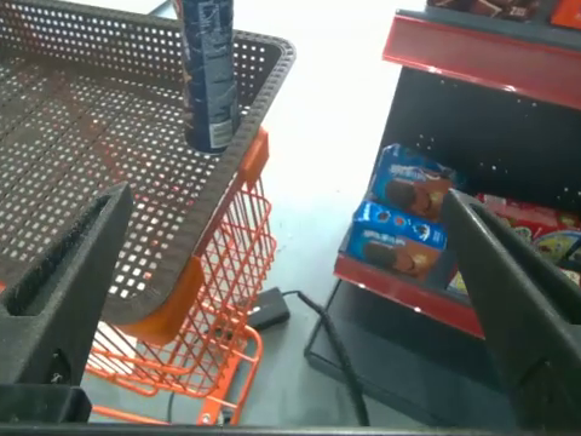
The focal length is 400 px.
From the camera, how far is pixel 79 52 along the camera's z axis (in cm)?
49.8

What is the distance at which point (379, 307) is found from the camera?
1.119 m

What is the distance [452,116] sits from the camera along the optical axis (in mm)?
696

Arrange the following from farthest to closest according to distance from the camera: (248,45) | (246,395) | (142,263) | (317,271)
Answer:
(317,271) > (246,395) > (248,45) > (142,263)

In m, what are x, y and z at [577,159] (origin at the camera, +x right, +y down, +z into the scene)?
(0.436, -0.089, 0.645)

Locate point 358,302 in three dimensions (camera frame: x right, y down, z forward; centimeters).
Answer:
(18.9, 23.4, 112.6)

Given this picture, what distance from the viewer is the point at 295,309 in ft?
3.832

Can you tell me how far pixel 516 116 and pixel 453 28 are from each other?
1.141ft

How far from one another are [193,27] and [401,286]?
1.739ft

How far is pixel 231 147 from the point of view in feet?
1.105

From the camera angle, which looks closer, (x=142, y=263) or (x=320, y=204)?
(x=142, y=263)

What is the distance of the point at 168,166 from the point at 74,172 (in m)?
0.102

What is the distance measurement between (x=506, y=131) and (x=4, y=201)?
2.317 ft

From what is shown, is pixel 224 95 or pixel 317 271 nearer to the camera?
pixel 224 95

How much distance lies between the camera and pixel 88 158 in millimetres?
417

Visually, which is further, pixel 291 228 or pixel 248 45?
pixel 291 228

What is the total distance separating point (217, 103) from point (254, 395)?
852mm

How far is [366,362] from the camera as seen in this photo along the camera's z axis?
102.3 centimetres

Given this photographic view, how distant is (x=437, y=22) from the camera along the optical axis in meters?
0.369

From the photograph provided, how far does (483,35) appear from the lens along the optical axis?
0.359 m

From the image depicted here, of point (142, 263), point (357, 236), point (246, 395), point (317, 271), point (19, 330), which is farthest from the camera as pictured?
point (317, 271)

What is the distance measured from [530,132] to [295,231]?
830mm

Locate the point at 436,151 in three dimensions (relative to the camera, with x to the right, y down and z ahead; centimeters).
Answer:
(26.4, -12.0, 75.1)
